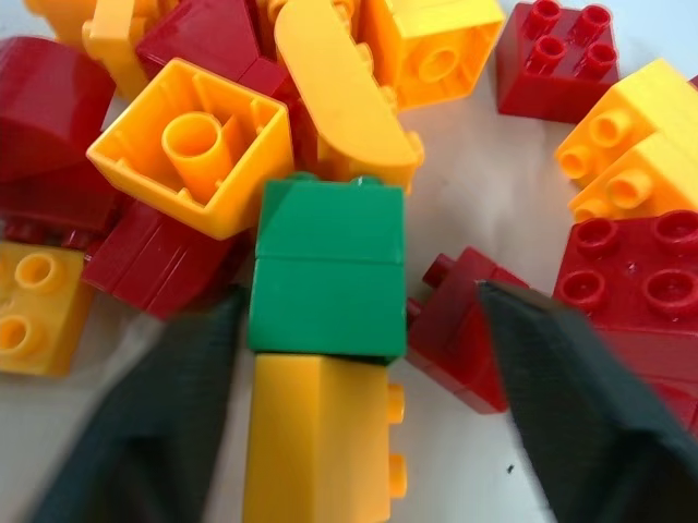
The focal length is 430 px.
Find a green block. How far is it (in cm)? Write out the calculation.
Position in the image: (328, 286)
Opposite edges: (325, 353), (341, 183)
Apparent size = sqrt((341 - 325)^2 + (353 - 183)^2) = 171 px
Real size ≈ 3.6 cm
Depth = focal length * real size / apparent size = 430 * 3.6 / 171 = 9.1 cm
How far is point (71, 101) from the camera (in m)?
0.096
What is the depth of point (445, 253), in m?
0.124
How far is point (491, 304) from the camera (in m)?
0.090
